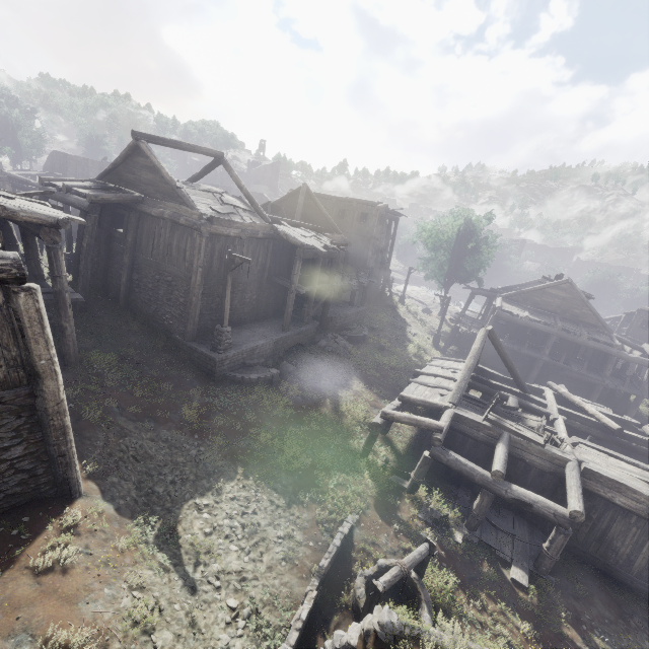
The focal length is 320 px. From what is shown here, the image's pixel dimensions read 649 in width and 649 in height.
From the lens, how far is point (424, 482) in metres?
13.6

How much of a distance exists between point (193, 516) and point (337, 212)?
27.8m

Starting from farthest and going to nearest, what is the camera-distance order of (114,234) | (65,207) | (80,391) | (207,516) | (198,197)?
(65,207) → (114,234) → (198,197) → (80,391) → (207,516)

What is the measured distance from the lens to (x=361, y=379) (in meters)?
20.3

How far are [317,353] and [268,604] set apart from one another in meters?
14.1

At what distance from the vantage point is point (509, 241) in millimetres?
71750

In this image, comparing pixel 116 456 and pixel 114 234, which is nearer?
pixel 116 456

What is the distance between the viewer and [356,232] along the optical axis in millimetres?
30750

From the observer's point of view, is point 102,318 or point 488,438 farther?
point 102,318

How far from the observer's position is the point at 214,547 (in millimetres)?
8828

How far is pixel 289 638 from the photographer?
6.76m

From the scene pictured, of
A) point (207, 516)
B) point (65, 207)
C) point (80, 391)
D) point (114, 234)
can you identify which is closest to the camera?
point (207, 516)

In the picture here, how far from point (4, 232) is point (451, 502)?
19.8 metres

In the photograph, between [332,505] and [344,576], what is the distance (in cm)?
231

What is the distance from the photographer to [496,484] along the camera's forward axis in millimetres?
11258

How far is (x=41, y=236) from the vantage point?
388 inches

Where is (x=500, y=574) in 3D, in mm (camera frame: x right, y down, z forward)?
(5718, 8124, 10547)

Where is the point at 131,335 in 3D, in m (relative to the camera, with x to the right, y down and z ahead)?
(-9.47, 0.52, 15.91)

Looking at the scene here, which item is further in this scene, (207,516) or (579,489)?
(579,489)

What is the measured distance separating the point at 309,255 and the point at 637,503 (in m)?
17.3

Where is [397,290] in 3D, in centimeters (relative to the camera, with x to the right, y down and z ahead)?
(1128, -529, 5050)

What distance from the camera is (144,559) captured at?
7.61m

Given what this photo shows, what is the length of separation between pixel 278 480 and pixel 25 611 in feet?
23.4
